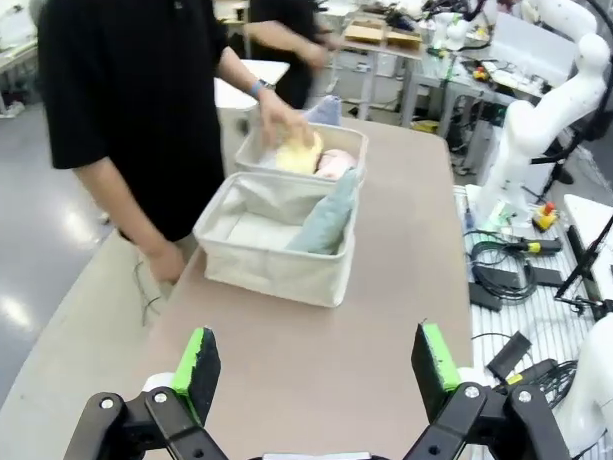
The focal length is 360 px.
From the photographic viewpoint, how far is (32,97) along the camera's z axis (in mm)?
3496

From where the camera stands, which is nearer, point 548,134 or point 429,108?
point 548,134

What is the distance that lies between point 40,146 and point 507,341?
3.753 meters

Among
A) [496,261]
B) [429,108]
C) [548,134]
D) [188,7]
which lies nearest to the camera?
[188,7]

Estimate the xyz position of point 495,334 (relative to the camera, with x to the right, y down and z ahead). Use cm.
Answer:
(47.9, 26.3, 80.6)

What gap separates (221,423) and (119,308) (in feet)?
4.574

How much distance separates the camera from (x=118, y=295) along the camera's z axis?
169.3 cm

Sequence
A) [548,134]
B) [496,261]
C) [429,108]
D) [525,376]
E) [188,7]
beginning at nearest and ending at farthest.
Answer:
1. [188,7]
2. [525,376]
3. [548,134]
4. [496,261]
5. [429,108]

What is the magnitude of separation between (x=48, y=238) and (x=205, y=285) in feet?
6.366

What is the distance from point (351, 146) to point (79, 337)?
1549 millimetres

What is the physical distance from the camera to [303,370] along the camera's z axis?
0.585 metres

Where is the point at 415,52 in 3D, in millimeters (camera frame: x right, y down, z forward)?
(781, -1277, 2309)

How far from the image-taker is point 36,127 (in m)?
2.988

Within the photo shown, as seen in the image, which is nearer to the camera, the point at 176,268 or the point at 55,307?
the point at 176,268

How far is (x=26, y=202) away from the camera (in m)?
2.182

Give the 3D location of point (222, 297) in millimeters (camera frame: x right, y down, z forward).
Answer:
(-163, 131, 682)

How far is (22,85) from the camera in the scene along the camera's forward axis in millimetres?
3390

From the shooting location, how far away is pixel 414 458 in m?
0.074

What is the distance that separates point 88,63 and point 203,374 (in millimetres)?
617

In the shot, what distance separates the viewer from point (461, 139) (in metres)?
2.583

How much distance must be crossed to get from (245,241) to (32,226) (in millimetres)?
2153

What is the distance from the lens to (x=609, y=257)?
927 mm

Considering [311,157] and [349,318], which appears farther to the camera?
[311,157]
